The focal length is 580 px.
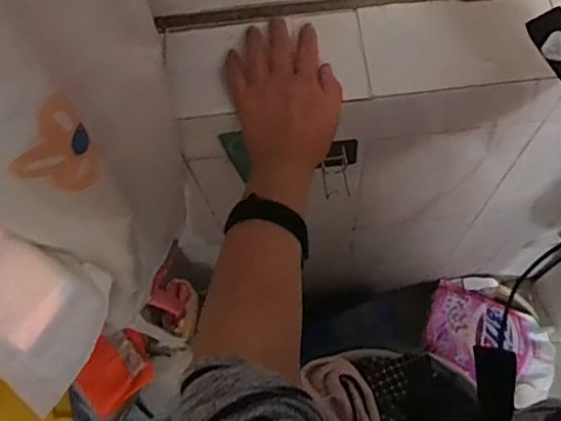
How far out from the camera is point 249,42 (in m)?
0.58

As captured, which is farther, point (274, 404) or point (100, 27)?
point (100, 27)

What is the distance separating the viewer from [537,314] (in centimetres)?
133.4

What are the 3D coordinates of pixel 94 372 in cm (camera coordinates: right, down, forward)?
(-25.5, 22.2, 81.2)

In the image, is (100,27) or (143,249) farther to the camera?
(143,249)

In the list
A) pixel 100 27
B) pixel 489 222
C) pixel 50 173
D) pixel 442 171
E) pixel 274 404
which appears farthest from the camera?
pixel 489 222

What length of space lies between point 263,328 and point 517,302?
108.5 cm

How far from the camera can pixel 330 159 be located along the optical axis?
0.65 metres

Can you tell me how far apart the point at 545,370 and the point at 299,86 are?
947 millimetres

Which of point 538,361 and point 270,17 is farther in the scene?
point 538,361

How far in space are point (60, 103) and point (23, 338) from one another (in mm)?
278

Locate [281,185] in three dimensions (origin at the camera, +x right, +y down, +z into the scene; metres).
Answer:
(0.001, -0.021, 0.503)

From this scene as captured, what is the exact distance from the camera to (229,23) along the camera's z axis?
596 millimetres

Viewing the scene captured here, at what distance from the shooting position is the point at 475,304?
1.29m

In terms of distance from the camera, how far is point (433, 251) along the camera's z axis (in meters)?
1.15

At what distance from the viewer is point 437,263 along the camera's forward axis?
1.20m

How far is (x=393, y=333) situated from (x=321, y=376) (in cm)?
52.4

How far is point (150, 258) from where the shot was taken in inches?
23.20

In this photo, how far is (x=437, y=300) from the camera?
1.28m

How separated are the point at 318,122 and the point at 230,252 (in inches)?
6.49

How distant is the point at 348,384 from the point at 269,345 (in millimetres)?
446

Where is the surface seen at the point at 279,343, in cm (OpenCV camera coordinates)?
(0.0, 9.6, 41.9)

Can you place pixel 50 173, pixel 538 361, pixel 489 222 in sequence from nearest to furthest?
pixel 50 173 < pixel 489 222 < pixel 538 361
